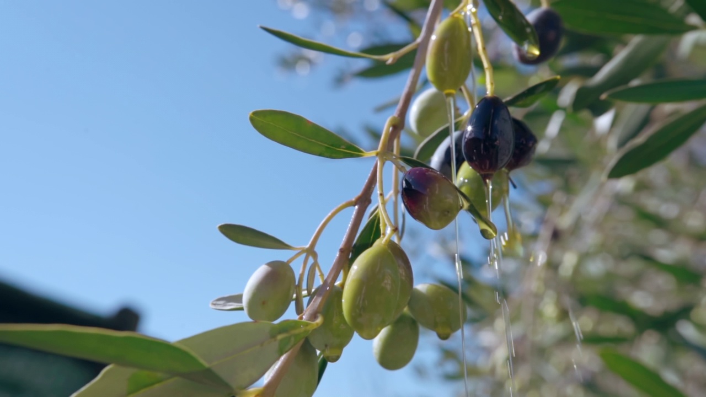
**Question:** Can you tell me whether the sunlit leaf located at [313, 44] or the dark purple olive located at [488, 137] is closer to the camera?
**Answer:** The dark purple olive.

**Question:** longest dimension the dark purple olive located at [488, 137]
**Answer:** 0.8 in.

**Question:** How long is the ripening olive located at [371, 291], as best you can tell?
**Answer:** 0.8 in.

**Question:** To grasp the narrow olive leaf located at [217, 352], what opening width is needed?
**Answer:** 0.5 in.

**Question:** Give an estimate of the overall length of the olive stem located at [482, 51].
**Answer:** 0.9 in.

